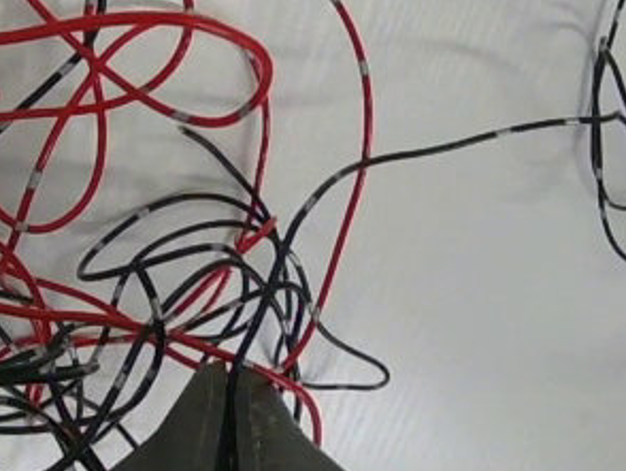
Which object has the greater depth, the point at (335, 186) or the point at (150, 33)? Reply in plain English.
I think the point at (335, 186).
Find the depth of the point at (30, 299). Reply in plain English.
16.5cm or so.
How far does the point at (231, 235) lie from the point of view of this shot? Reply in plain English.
Roughly 18.9cm.
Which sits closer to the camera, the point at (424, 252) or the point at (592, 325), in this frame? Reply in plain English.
The point at (424, 252) is the nearer one.
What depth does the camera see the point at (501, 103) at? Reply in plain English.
About 22.0cm.
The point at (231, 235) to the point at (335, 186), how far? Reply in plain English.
approx 2.9cm
